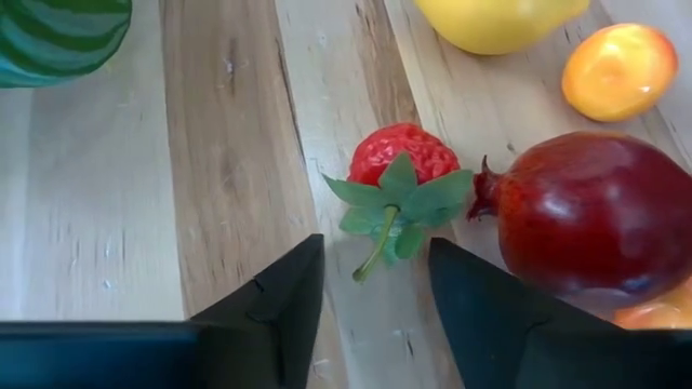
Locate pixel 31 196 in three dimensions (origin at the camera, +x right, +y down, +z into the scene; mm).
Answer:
(-99, 0, 109)

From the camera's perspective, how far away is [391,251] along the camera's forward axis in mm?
101

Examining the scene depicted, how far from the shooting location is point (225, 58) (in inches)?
5.07

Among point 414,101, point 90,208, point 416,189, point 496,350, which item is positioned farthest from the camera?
point 414,101

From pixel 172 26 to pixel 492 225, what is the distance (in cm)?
13.7

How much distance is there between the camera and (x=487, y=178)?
10.8 centimetres

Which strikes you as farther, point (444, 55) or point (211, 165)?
point (444, 55)

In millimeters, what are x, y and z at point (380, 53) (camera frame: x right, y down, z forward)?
(12, -56, 135)

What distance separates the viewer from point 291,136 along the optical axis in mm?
122

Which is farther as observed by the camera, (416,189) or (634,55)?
(634,55)

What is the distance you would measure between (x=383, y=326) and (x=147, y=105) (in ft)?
0.36

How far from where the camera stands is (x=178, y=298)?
10.4cm

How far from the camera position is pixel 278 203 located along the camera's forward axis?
0.11 metres

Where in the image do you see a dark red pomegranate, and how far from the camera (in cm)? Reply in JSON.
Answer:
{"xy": [589, 219], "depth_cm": 8.0}

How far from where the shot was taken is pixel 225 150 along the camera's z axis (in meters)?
0.12

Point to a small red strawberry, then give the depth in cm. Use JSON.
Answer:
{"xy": [402, 155], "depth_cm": 8.6}

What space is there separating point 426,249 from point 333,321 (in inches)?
1.46

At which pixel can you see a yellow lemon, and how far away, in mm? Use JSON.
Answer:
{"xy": [494, 17], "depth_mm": 113}

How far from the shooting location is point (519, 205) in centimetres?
9.1

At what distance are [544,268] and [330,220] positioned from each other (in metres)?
0.06
